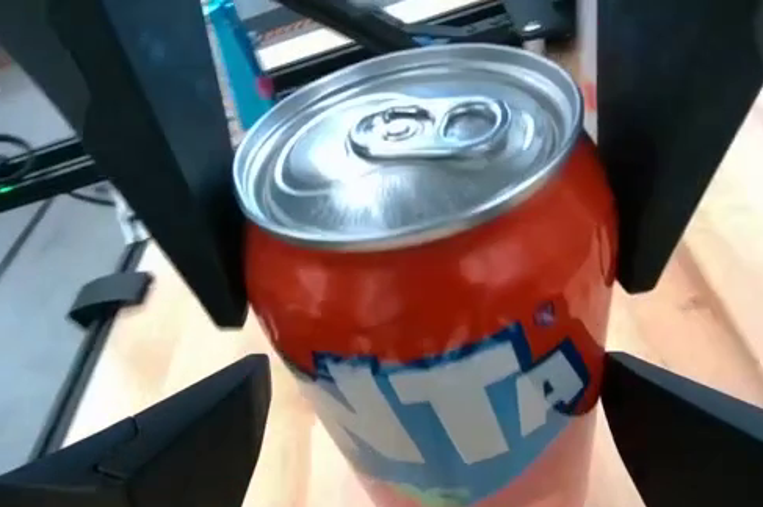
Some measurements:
displacement to the red can at (425, 196), fingertip origin, gripper axes
In cm, please. Roughly is fine.
left 1cm, up 4cm, back 3cm
